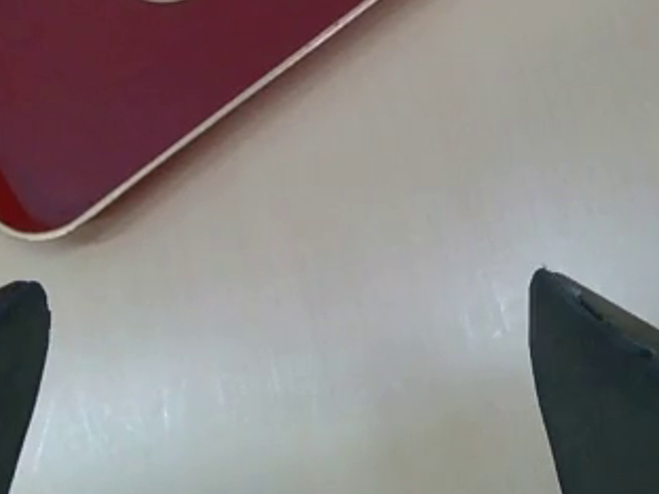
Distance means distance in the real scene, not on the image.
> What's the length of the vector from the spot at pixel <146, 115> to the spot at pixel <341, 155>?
about 78 mm
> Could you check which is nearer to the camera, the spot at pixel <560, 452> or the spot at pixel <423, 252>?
the spot at pixel <560, 452>
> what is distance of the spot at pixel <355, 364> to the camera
about 296 mm
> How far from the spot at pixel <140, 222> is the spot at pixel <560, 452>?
about 216 mm
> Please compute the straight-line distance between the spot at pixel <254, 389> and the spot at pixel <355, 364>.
about 37 mm
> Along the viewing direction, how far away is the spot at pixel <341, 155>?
about 310 mm
